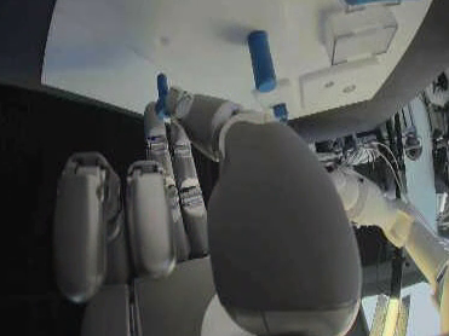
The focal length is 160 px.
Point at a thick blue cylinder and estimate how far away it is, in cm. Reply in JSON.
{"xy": [264, 76], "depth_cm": 10.6}
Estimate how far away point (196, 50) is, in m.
0.136
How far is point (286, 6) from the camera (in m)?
0.098
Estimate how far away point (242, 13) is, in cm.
10.5
